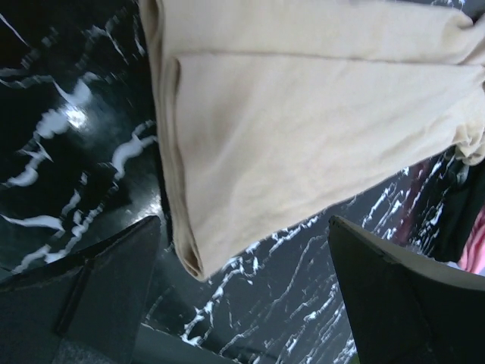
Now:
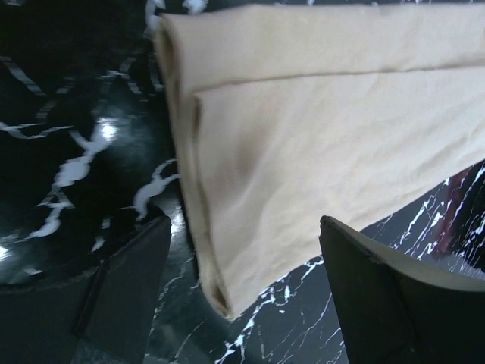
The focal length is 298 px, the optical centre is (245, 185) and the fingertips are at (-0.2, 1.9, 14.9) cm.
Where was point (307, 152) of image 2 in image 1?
[278, 128]
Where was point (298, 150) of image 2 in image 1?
[270, 125]
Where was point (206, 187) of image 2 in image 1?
[182, 151]
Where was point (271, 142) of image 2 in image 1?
[245, 115]
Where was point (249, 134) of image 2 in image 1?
[225, 104]
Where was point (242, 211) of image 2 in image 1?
[215, 177]
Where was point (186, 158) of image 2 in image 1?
[164, 119]
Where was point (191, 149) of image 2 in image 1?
[170, 111]
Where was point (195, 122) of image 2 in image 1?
[175, 86]
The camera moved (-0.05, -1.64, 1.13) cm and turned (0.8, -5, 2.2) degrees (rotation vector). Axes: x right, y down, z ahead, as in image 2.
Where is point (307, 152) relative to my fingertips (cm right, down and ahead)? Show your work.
In image 1: (278, 128)
Lens distortion: small
With the camera's turn undone = (278, 128) rotated by (-0.8, 5, -2.2) degrees = (302, 130)
Disparity in y = 130 − 152 = -22 px
Pixels from centre = 130 − 185 = -55 px
Depth = (focal length × move down − pixels from centre × move ahead) ÷ disparity = (298 × (-1.64) − (-55) × 1.13) ÷ (-22) = (-488.72 − (-62.15)) ÷ (-22) = -426.57 ÷ (-22) = 19.4 cm
Right of the camera = (x − centre x) × depth ÷ focal length = (307 − 245) × 19.4 ÷ 298 = 4.0 cm
Down from the camera = (y − centre y) × depth ÷ focal length = (152 − 185) × 19.4 ÷ 298 = -2.1 cm
Offset = (right, down, depth) − fingertips = (4.0, -2.1, 19.4) − (-0.2, 1.9, 14.9) = (4.2, -4.0, 4.5) cm
Would closing now pinch that exact spot? no
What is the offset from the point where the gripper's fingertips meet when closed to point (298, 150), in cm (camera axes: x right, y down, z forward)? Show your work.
In image 1: (270, 125)
Lens distortion: small
With the camera's turn undone = (270, 125) rotated by (-0.8, 5, -2.2) degrees = (294, 127)
Disparity in y = 127 − 150 = -23 px
Pixels from centre = 127 − 185 = -58 px
Depth = (focal length × move down − pixels from centre × move ahead) ÷ disparity = (298 × (-1.64) − (-58) × 1.13) ÷ (-23) = (-488.72 − (-65.54)) ÷ (-23) = -423.18 ÷ (-23) = 18.4 cm
Right of the camera = (x − centre x) × depth ÷ focal length = (298 − 245) × 18.4 ÷ 298 = 3.3 cm
Down from the camera = (y − centre y) × depth ÷ focal length = (150 − 185) × 18.4 ÷ 298 = -2.2 cm
Offset = (right, down, depth) − fingertips = (3.3, -2.2, 18.4) − (-0.2, 1.9, 14.9) = (3.5, -4.1, 3.5) cm
Would closing now pinch that exact spot? no
